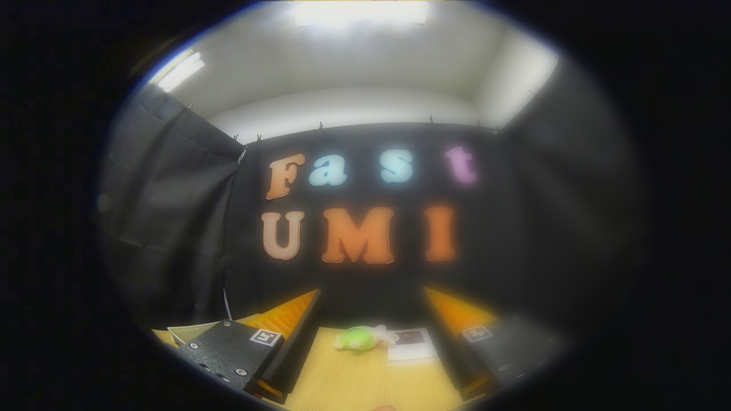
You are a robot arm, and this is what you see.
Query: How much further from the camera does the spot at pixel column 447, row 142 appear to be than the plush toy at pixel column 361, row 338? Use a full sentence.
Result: From the camera, the spot at pixel column 447, row 142 is more distant than the plush toy at pixel column 361, row 338 by 66.7cm.
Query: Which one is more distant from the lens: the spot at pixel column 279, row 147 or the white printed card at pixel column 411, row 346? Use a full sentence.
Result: From the camera's viewpoint, the farther of the spot at pixel column 279, row 147 and the white printed card at pixel column 411, row 346 is the spot at pixel column 279, row 147.
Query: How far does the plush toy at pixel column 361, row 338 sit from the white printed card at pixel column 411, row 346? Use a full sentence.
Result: In the real scene, the white printed card at pixel column 411, row 346 and the plush toy at pixel column 361, row 338 are separated by 17.8cm, point to point.
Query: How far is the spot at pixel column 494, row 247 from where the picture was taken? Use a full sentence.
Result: From where the picture was taken, the spot at pixel column 494, row 247 is about 83.5cm away.
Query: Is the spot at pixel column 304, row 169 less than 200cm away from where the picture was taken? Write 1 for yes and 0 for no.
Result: 1
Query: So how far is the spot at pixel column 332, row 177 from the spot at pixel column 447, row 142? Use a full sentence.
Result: Measured point to point, the spot at pixel column 332, row 177 and the spot at pixel column 447, row 142 are 82.1cm apart.
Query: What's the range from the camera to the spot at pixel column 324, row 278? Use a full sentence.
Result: The depth at the spot at pixel column 324, row 278 is 86.9cm.
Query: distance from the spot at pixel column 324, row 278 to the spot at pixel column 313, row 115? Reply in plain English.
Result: Straight-line distance, the spot at pixel column 324, row 278 to the spot at pixel column 313, row 115: 173.6cm.
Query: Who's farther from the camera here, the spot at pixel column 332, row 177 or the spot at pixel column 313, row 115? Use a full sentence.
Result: Between the spot at pixel column 313, row 115 and the spot at pixel column 332, row 177, the one that lies farther from the camera is the spot at pixel column 313, row 115.
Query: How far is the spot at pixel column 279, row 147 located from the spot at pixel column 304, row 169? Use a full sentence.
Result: As the crow flies, the spot at pixel column 279, row 147 to the spot at pixel column 304, row 169 is 40.0cm.
